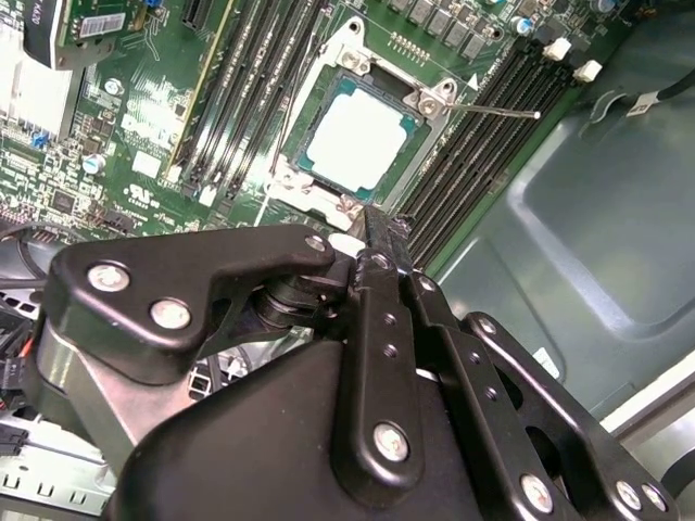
Depth to the spot at pixel [674, 485], please. Give it in m. Format: JSON
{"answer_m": 0.286}
Depth to the spot at pixel [36, 225], please. Give it in m. Format: JSON
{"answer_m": 0.246}
Depth to the spot at pixel [606, 480], please. Give it in m. Format: JSON
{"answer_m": 0.081}
Depth to the spot at pixel [331, 129], please. Give it in m. Format: JSON
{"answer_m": 0.222}
Depth to the spot at pixel [200, 253], please. Give it in m. Format: JSON
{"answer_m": 0.086}
Depth to the spot at pixel [623, 81], please. Give it in m. Format: JSON
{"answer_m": 0.204}
